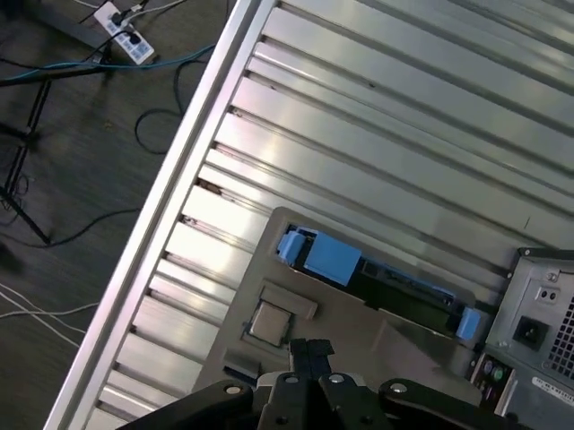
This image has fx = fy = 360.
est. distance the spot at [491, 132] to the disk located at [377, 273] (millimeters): 255
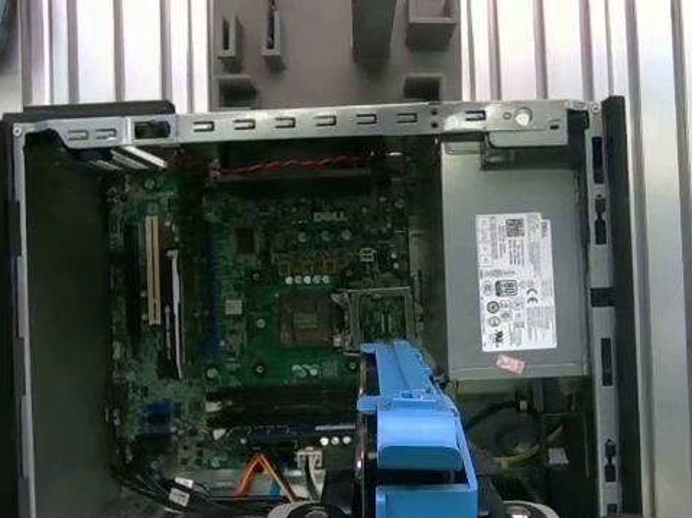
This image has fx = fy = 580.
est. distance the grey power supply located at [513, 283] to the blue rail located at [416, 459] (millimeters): 216
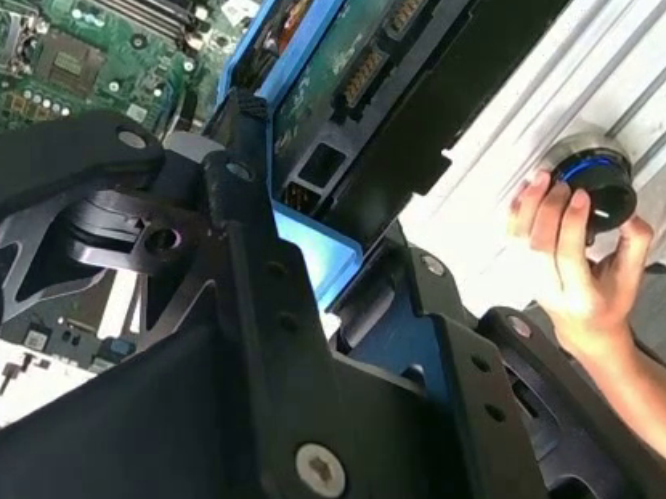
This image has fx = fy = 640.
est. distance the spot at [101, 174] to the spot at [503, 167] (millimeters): 471
